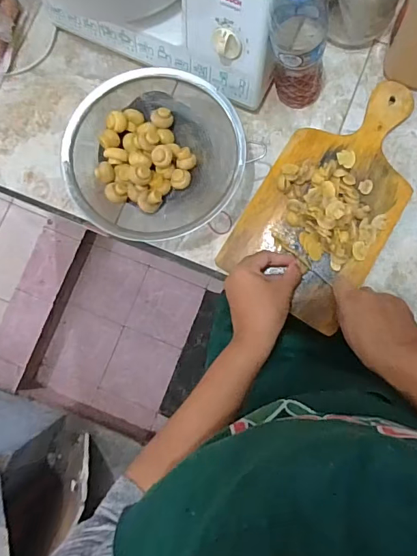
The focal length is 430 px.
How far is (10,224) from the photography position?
5.241 ft

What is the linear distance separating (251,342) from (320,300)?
14.9 cm

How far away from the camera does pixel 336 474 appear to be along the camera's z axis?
0.22 metres

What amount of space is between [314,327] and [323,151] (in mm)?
239

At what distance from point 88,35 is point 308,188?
38.8 centimetres

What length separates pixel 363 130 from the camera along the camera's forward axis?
21.84 inches

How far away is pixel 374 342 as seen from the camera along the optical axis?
459mm

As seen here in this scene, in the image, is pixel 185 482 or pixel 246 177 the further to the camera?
pixel 246 177

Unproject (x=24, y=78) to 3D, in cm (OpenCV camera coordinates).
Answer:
(-27.4, -30.6, 65.7)

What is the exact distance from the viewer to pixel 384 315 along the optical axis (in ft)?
1.54

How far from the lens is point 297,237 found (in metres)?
0.57

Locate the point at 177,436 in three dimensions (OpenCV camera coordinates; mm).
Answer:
(-24, 142, 439)

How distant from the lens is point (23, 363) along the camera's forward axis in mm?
1409

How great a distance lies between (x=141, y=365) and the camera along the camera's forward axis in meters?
1.46

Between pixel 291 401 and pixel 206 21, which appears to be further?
pixel 206 21

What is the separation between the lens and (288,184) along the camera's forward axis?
0.56 metres

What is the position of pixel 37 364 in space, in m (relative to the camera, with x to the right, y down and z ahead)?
(-0.499, 0.241, 1.451)

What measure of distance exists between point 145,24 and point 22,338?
1.10 m

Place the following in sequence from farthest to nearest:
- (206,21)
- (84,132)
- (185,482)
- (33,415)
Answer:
(33,415)
(84,132)
(206,21)
(185,482)

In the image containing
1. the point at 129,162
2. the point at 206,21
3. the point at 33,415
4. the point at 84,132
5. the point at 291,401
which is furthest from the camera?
the point at 33,415

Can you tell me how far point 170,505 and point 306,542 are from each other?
0.08 metres

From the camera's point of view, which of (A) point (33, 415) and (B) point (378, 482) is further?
(A) point (33, 415)

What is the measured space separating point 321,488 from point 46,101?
63.9cm
